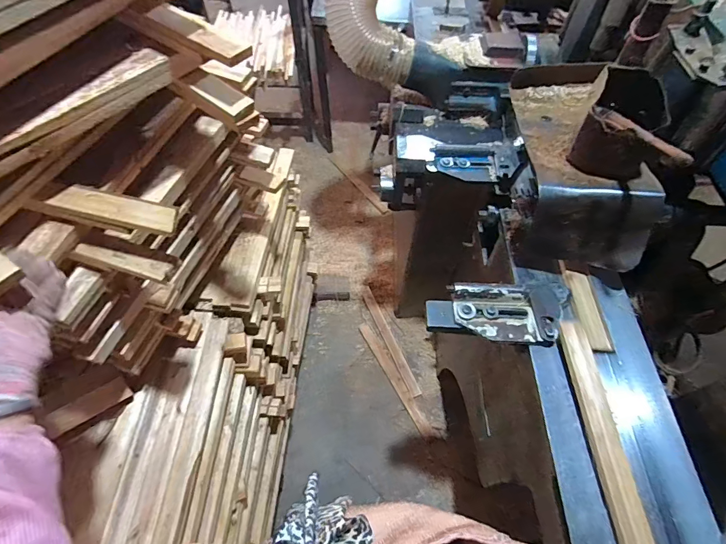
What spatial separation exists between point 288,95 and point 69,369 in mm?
1679

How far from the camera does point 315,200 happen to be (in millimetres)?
1931

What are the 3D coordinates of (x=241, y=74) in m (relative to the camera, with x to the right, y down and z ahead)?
(-0.197, -0.320, 0.635)

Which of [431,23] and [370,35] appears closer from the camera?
[370,35]

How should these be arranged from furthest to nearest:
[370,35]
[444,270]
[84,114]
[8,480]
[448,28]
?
1. [448,28]
2. [444,270]
3. [370,35]
4. [84,114]
5. [8,480]

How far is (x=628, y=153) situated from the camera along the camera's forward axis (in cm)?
62.1

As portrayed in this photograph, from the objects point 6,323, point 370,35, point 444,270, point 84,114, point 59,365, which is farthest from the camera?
point 444,270

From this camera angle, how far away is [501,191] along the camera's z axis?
0.907 m

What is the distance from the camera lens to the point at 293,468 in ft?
4.115

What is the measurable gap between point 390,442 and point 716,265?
104.4 centimetres

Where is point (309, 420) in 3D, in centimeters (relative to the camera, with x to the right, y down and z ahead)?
(-18.8, 51.9, 136.9)

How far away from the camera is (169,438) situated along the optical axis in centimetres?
69.8

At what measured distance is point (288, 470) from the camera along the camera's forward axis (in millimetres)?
1246

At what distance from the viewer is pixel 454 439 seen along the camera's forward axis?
4.280 feet

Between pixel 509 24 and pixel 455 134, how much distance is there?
1.861 ft

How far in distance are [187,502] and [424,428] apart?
86.3 centimetres

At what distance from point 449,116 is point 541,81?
10.23 inches

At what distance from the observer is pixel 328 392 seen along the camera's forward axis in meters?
1.429

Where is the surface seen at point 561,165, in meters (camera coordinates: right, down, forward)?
(0.347, -0.186, 0.686)

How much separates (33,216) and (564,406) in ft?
2.668

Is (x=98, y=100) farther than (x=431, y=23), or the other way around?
(x=431, y=23)

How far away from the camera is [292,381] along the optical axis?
1.192 meters

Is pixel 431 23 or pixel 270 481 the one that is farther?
pixel 431 23
